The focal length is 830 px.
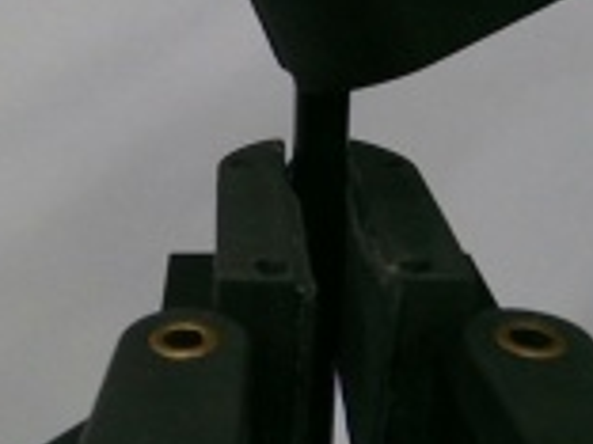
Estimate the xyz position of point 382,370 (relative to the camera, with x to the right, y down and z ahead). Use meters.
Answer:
(0.008, 0.014, 0.082)

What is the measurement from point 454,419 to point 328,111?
3.4cm

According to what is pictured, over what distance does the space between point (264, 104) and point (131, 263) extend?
0.258ft

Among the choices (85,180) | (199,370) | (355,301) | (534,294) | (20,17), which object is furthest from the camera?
(20,17)

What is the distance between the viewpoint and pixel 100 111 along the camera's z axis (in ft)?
0.92

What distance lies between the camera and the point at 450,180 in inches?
10.42

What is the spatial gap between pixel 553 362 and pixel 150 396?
1.32 inches

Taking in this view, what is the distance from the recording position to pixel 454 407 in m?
0.08

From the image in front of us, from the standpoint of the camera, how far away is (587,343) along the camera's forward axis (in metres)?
0.07

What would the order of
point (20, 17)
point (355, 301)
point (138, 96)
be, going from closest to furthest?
point (355, 301) → point (138, 96) → point (20, 17)

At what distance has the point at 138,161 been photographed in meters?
0.27

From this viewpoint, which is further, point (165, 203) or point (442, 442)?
point (165, 203)

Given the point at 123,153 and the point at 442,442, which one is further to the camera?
the point at 123,153

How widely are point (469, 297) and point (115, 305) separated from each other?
164 mm

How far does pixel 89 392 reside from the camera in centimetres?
21.3

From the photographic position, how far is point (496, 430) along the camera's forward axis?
0.07m

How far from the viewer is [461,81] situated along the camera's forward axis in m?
0.29

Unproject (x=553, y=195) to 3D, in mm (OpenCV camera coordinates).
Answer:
(78, -9, 261)

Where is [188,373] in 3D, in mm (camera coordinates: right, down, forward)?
(-9, 12, 68)

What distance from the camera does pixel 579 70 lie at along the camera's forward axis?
30.0 cm

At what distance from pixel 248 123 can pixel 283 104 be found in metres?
0.01

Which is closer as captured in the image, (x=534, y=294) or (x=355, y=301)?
(x=355, y=301)
